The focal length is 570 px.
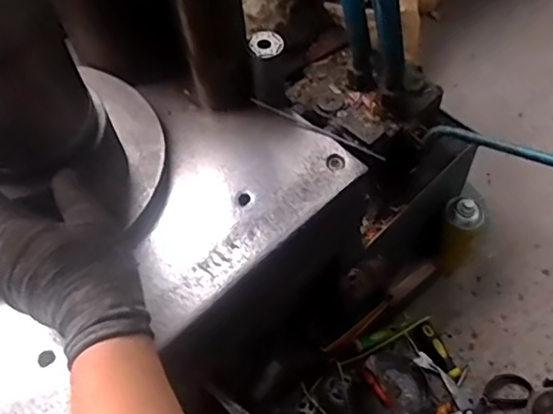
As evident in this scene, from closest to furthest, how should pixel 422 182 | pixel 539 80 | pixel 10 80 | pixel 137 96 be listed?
pixel 10 80, pixel 137 96, pixel 422 182, pixel 539 80

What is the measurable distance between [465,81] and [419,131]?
63.2 cm

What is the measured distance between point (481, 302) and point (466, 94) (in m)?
0.543

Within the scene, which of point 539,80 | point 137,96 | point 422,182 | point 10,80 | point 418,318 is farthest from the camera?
point 539,80

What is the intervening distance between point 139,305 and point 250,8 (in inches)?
19.61

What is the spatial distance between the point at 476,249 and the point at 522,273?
0.094m

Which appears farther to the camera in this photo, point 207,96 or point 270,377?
point 270,377

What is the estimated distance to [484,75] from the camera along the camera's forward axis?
1.265m

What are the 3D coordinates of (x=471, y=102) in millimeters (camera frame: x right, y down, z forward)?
(448, -239, 1284)

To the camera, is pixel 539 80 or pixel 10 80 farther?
pixel 539 80

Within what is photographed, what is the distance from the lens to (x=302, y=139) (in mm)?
618

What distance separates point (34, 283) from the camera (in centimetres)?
41.2

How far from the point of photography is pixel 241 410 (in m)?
0.833

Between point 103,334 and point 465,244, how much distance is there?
77.4cm

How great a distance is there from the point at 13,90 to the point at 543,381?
2.738 feet

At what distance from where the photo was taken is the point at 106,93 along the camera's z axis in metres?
0.642

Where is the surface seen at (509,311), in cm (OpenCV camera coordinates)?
(41.1, 18.3, 94.8)

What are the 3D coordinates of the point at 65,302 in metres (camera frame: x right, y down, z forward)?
(-0.142, 0.066, 0.402)

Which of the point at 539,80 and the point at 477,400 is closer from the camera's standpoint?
the point at 477,400

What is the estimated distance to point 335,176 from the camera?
1.924 feet

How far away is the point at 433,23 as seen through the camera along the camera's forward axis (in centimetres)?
137.2

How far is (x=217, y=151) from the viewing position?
614 mm

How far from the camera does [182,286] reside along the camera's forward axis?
0.525m
